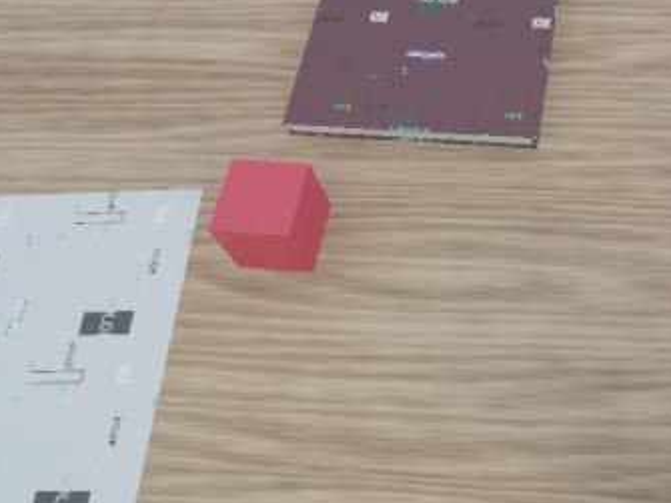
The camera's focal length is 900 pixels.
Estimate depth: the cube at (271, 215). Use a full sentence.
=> From the viewpoint of this photo, the cube at (271, 215) is 401 mm away.
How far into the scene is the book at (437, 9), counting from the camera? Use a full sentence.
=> Seen from the camera, the book at (437, 9) lies at a depth of 466 mm.
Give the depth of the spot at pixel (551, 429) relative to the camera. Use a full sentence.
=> The range from the camera to the spot at pixel (551, 429) is 361 mm.
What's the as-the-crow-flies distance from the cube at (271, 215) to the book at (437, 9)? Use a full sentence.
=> Between the cube at (271, 215) and the book at (437, 9), the distance is 151 mm.
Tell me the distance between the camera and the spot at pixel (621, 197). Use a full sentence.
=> From where the picture was taken, the spot at pixel (621, 197) is about 399 mm away.
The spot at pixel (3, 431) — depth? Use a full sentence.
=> The spot at pixel (3, 431) appears at a camera distance of 431 mm.
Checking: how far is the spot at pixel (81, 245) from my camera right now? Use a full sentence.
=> The image puts the spot at pixel (81, 245) at a depth of 467 mm.
